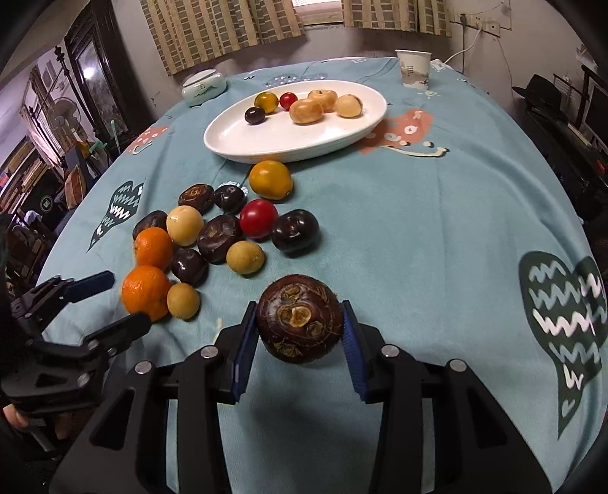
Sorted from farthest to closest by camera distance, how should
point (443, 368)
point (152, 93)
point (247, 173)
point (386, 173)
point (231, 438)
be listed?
point (152, 93), point (247, 173), point (386, 173), point (231, 438), point (443, 368)

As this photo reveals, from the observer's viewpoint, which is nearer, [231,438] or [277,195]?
[231,438]

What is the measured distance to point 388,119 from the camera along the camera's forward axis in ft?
0.889

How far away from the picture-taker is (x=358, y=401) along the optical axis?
106 millimetres

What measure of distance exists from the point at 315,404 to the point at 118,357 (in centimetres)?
17.2

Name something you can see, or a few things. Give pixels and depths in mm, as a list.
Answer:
- counter (437, 213): 168 mm
- white plate (243, 141): 295 mm
- large dark brown fruit (300, 318): 99 mm
- pale lidded dish (203, 88): 492 mm
- paper cup (413, 69): 301 mm

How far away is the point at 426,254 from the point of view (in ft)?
0.494

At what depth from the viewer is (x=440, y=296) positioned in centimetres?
13.1

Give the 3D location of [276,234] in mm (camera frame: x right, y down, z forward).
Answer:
(-17, -10, 165)

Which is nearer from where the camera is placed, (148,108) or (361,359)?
(361,359)

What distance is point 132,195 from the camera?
0.308 m

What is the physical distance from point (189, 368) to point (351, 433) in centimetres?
9.4

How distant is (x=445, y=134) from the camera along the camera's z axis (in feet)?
0.698

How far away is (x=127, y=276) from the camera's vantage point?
15.1cm

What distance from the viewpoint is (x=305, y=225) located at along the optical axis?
0.527 feet

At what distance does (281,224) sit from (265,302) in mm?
71

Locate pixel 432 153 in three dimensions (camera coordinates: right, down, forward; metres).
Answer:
(0.142, -0.103, 0.208)

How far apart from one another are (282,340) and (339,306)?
0.104 ft
